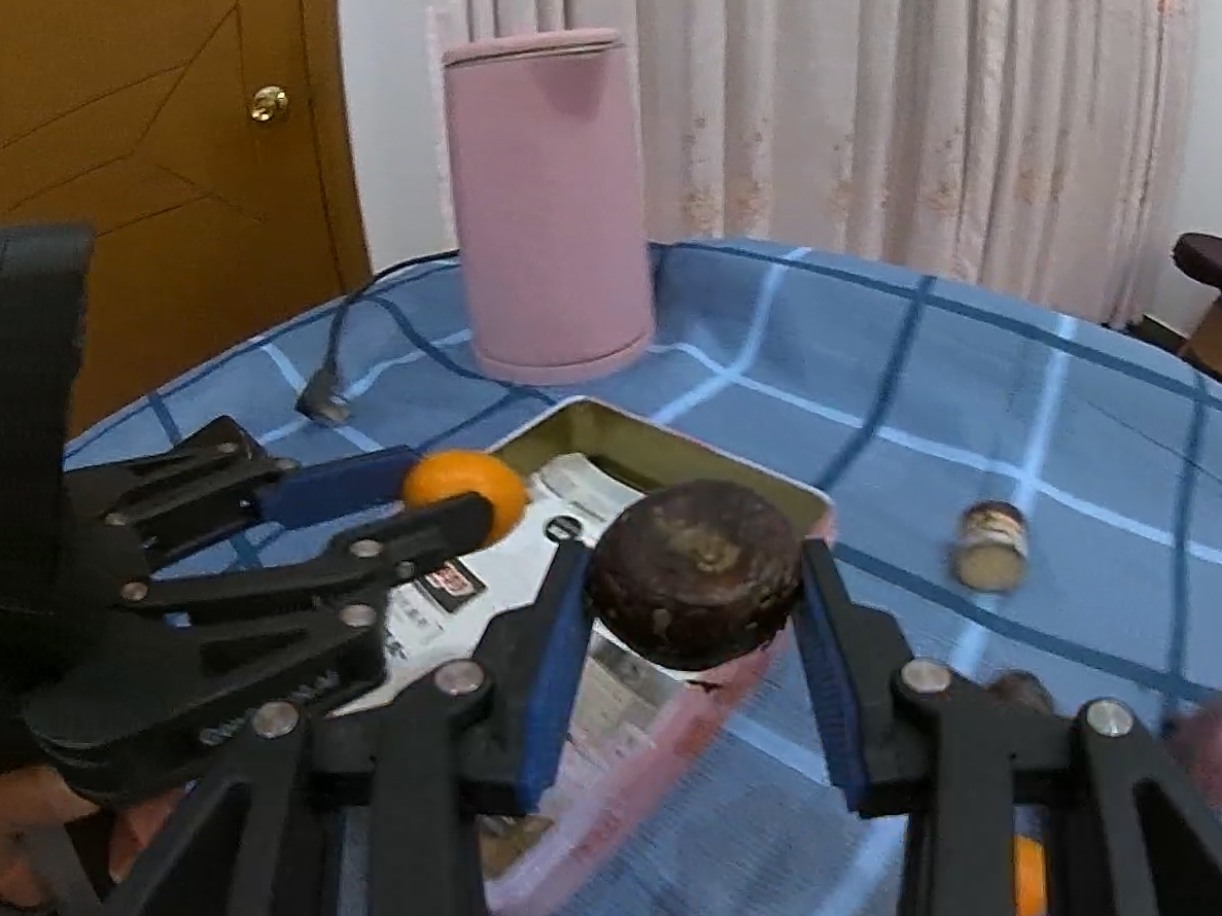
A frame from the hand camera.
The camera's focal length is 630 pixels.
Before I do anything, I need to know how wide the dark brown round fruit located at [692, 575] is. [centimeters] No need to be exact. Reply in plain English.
To grasp the dark brown round fruit located at [692, 575], the gripper must open about 4 cm.
